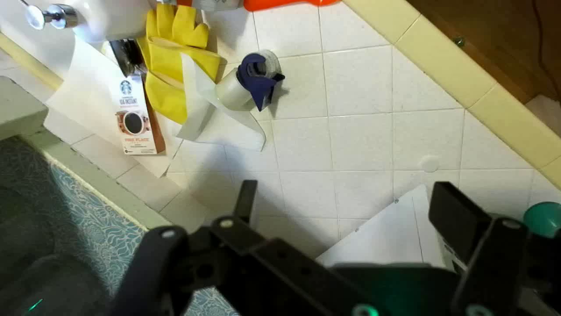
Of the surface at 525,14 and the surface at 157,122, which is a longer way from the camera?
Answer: the surface at 525,14
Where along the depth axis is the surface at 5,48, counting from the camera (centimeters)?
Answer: ~69.0cm
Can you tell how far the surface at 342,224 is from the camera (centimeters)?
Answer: ~65.8cm
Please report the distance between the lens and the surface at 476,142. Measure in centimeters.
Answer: ~52.3cm
